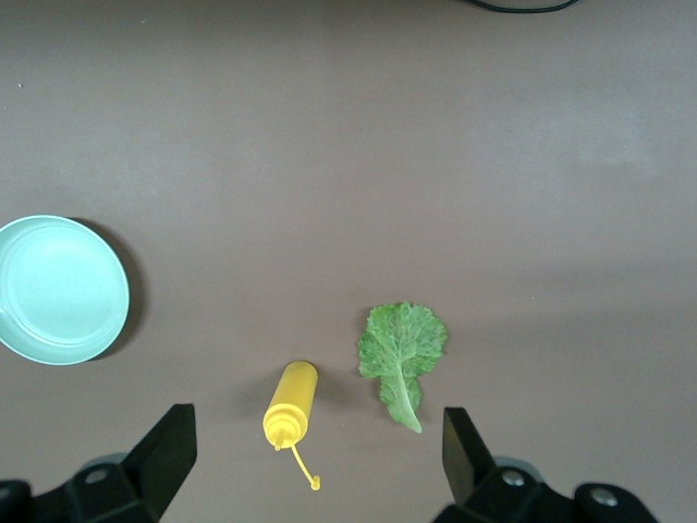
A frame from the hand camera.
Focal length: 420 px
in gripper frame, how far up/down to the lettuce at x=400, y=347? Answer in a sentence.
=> The gripper should go 9.4 cm down.
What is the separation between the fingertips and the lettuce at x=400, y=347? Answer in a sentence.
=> The gap is 39.8 cm.
